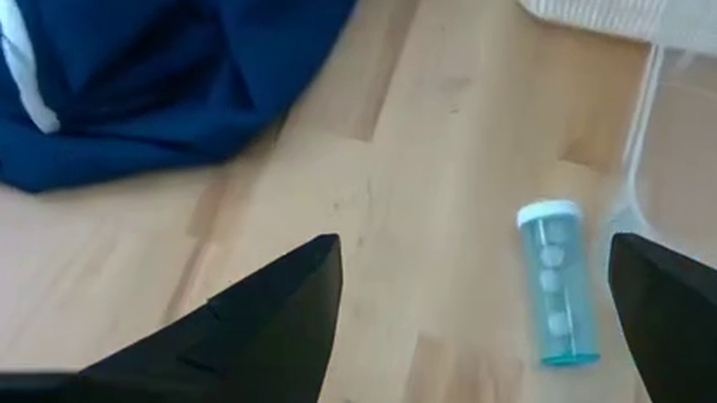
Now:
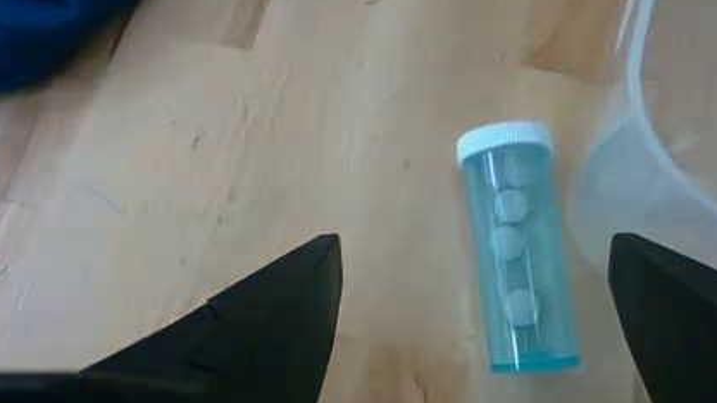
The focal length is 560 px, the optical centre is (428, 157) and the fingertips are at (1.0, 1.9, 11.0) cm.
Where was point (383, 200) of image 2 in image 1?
[465, 250]
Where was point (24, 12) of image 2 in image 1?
[228, 110]
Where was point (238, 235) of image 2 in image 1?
[365, 269]
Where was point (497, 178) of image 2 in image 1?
[544, 237]
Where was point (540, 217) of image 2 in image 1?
[572, 265]
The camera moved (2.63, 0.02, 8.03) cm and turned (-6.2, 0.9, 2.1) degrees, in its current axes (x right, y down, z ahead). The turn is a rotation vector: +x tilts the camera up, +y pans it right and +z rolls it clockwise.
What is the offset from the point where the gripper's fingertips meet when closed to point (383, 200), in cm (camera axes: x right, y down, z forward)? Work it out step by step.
Match in image 1: (465, 250)
Lens distortion: small
Without the rotation = (465, 250) rotated by (6.2, -0.9, -2.1) degrees = (458, 187)
Disparity in x = 458 - 383 = 75 px
Pixels from centre = 458 - 428 = 30 px
Depth = (focal length · move right - pixels from centre · move ahead) / disparity = (560 · 2.63 - 30 · 8.03) / 75 = (1472.8 - 240.9) / 75 = 1231.9 / 75 = 16.4 cm
Right of the camera = (x - centre x) · depth / focal length = (383 - 428) · 16.4 / 560 = -1.3 cm
Down from the camera = (y - centre y) · depth / focal length = (200 - 157) · 16.4 / 560 = 1.3 cm
Offset = (right, down, depth) - fingertips = (-1.3, 1.3, 16.4) - (1.0, 1.9, 11.0) = (-2.3, -0.6, 5.4) cm
Between the fingers? no
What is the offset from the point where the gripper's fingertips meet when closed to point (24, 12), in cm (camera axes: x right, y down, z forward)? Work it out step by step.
Match in image 1: (228, 110)
Lens distortion: small
Without the rotation = (228, 110) rotated by (6.2, -0.9, -2.1) degrees = (212, 55)
Disparity in x = 212 - 24 = 188 px
Pixels from centre = 212 - 428 = -216 px
Depth = (focal length · move right - pixels from centre · move ahead) / disparity = (560 · 2.63 - (-216) · 8.03) / 188 = (1472.8 - (-1734.48)) / 188 = 3207.28 / 188 = 17.1 cm
Right of the camera = (x - centre x) · depth / focal length = (24 - 428) · 17.1 / 560 = -12.3 cm
Down from the camera = (y - centre y) · depth / focal length = (12 - 157) · 17.1 / 560 = -4.4 cm
Offset = (right, down, depth) - fingertips = (-12.3, -4.4, 17.1) - (1.0, 1.9, 11.0) = (-13.3, -6.3, 6.1) cm
Between the fingers? no
